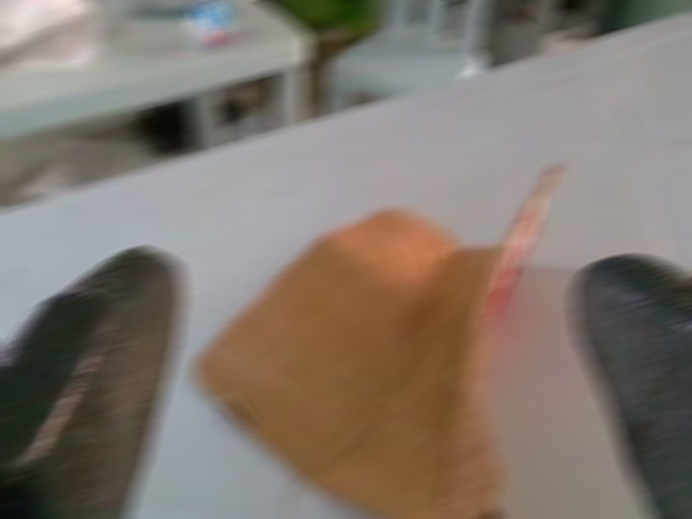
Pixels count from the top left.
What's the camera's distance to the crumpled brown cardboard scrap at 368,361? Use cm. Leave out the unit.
18
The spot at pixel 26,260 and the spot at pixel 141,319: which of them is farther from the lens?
spot at pixel 26,260
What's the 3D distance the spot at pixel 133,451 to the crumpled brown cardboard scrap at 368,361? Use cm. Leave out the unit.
11
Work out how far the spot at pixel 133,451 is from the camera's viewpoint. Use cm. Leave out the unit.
8
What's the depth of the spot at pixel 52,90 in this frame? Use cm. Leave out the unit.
92
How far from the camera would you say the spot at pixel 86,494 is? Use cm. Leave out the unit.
7
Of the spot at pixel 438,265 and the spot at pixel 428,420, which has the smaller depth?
spot at pixel 428,420
